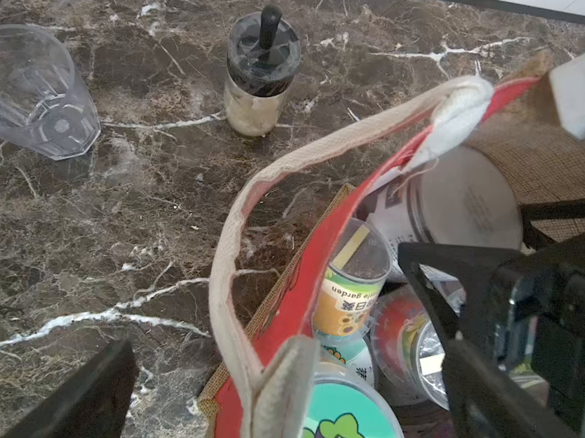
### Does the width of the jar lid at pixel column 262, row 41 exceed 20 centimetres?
No

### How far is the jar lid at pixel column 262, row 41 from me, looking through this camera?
25.2 centimetres

